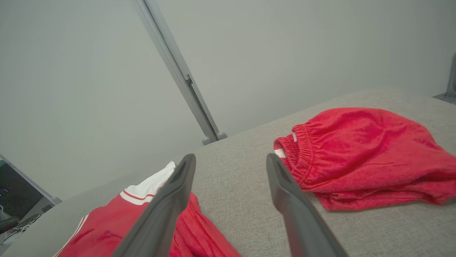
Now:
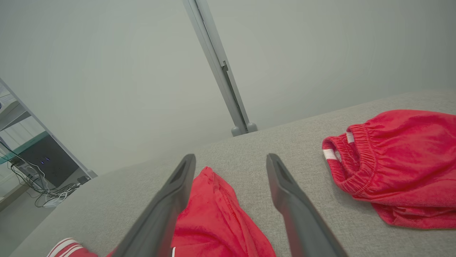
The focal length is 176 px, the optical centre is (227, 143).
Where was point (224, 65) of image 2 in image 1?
[188, 78]
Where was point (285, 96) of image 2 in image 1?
[249, 104]
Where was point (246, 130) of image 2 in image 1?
[216, 140]
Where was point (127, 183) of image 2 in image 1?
[91, 205]
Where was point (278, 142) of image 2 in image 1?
[239, 147]
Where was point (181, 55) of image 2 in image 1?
[145, 71]
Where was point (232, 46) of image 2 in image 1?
[194, 60]
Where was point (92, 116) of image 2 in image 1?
[53, 138]
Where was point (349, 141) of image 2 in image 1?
[295, 140]
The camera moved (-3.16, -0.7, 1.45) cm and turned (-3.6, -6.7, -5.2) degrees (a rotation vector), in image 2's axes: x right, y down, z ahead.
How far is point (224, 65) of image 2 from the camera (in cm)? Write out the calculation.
In image 1: (188, 78)
Lens distortion: small
Without the rotation = (188, 78) rotated by (3.6, 6.7, 5.2) degrees = (215, 64)
Parallax in x = 215 - 224 = -9 px, too small to triangulate
Estimated depth ~ 61.5 cm
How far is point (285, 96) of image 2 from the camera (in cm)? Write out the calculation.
In image 1: (249, 104)
Lens distortion: small
Without the rotation = (249, 104) rotated by (3.6, 6.7, 5.2) degrees = (275, 94)
Parallax in x = 275 - 285 = -10 px
Pixels from centre = 275 - 227 = 48 px
Depth = (focal length * move right - pixels from centre * move ahead) / parallax = (176 * (-3.16) - 48 * 1.45) / (-10) = (-556.16 - 69.6) / (-10) = -625.76 / (-10) = 62.6 cm
